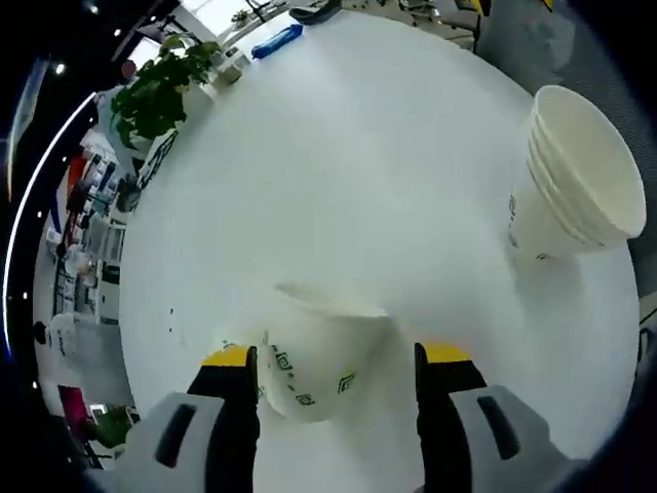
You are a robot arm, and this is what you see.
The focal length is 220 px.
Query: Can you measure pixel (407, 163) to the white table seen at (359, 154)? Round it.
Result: 0.05 m
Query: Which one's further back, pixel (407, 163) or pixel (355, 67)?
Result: pixel (355, 67)
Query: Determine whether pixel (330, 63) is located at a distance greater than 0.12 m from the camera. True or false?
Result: true
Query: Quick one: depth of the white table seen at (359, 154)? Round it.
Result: 0.20 m
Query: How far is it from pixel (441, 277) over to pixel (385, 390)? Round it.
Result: 0.09 m
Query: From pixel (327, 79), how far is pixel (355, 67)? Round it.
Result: 0.05 m
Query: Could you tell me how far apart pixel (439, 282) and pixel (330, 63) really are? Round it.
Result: 0.38 m
